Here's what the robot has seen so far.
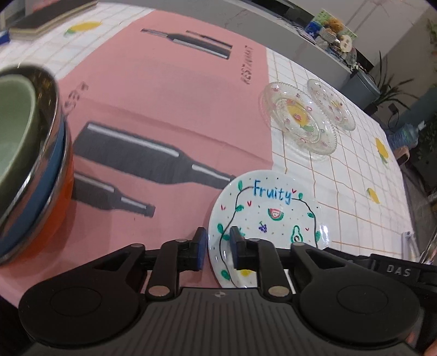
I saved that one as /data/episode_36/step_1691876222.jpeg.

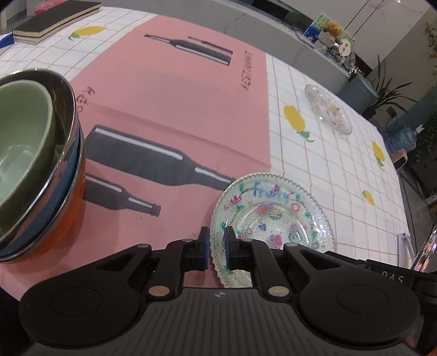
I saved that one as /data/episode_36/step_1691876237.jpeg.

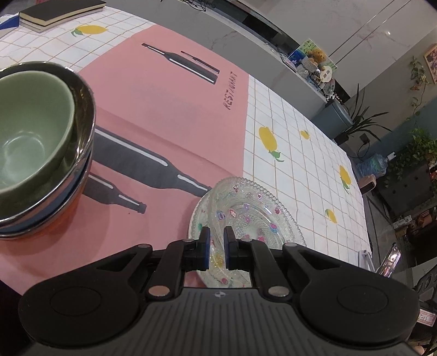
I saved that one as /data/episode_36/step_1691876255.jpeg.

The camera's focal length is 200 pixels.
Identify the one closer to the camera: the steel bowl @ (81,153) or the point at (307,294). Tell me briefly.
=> The nearer one is the point at (307,294).
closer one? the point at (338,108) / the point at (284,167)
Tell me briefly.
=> Closer: the point at (284,167)
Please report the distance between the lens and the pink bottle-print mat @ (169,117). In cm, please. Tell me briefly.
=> Roughly 26.3cm from the viewpoint.
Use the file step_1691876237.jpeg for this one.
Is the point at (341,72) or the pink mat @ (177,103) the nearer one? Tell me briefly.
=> The closer one is the pink mat @ (177,103).
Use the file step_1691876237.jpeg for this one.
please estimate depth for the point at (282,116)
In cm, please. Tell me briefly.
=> Roughly 31.1cm.
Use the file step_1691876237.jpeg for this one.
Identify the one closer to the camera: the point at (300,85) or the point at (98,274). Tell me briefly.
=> The point at (98,274) is in front.
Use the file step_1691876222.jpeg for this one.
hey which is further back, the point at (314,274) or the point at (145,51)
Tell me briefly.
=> I think the point at (145,51).
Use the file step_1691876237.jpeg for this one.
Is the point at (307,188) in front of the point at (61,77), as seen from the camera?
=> no
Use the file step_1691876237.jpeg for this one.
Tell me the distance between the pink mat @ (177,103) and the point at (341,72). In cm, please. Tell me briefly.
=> It comes to 156.6cm.
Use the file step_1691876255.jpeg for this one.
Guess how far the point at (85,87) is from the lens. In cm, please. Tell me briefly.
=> It's about 10.5cm away.
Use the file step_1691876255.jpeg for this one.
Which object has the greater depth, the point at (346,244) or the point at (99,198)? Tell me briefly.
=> Farther: the point at (346,244)
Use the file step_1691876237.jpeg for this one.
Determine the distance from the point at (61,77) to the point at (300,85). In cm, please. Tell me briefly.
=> It comes to 46.8cm.
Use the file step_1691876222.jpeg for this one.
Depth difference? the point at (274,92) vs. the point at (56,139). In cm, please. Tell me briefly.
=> I'd say 23.7cm.
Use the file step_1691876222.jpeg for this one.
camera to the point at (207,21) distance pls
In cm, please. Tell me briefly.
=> It's about 107.8cm away.
